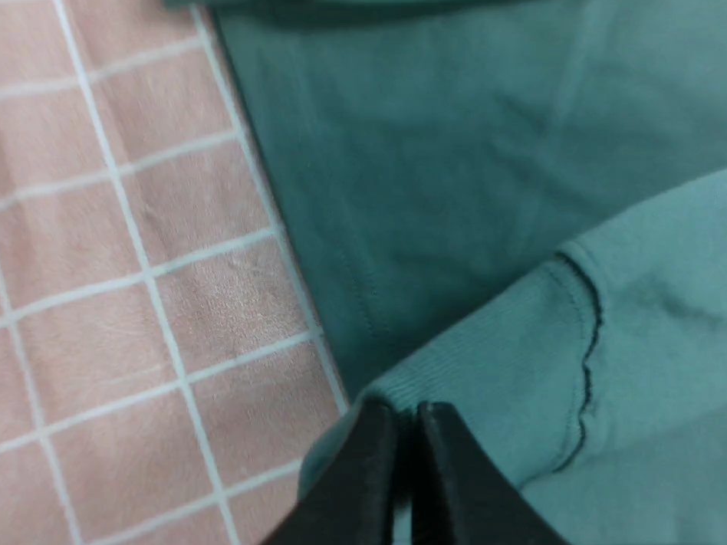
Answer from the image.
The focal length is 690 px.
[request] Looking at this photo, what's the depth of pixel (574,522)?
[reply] 22.3 cm
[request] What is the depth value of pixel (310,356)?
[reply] 24.0 cm
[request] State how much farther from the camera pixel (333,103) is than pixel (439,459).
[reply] 16.5 cm
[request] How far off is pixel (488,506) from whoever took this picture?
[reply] 8.1 cm
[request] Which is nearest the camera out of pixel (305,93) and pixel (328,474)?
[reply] pixel (328,474)
